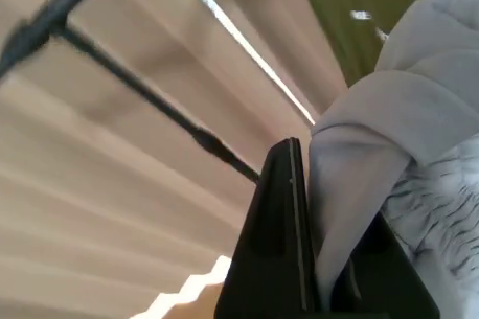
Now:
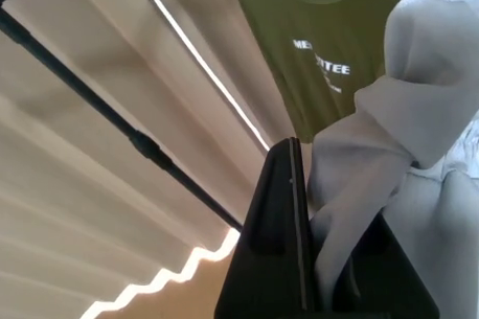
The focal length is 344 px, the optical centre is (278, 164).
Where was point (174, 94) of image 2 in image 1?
[224, 85]
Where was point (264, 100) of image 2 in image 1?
[313, 81]
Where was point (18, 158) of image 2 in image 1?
[86, 163]
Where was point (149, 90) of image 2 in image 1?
[200, 84]
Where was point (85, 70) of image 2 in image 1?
[139, 72]
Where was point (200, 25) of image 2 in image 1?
[246, 11]
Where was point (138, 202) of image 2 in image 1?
[197, 195]
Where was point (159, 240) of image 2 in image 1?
[218, 229]
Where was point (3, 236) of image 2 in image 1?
[79, 237]
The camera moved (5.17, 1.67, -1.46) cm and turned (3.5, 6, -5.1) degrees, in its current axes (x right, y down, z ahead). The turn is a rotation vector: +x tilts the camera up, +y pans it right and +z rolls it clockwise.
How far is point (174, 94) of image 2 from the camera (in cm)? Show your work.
Same point in image 1: (224, 85)
Lens distortion: small
Corrected for the turn = (224, 85) rotated by (-3.5, -6, 5.1) degrees = (194, 99)
Parallax in x = 194 - 174 = 20 px
Pixels from centre = 194 - 278 = -84 px
Depth = (focal length · move right - pixels from centre · move ahead) / parallax = (344 · 5.17 - (-84) · (-1.46)) / 20 = (1778.48 - 122.64) / 20 = 1655.84 / 20 = 82.8 cm
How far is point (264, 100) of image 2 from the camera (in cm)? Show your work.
Same point in image 1: (313, 81)
Lens distortion: small
Corrected for the turn = (313, 81) rotated by (-3.5, -6, 5.1) degrees = (283, 105)
Parallax in x = 283 - 264 = 19 px
Pixels from centre = 283 - 278 = 5 px
Depth = (focal length · move right - pixels from centre · move ahead) / parallax = (344 · 5.17 - 5 · (-1.46)) / 19 = (1778.48 - (-7.3)) / 19 = 1785.78 / 19 = 94.0 cm
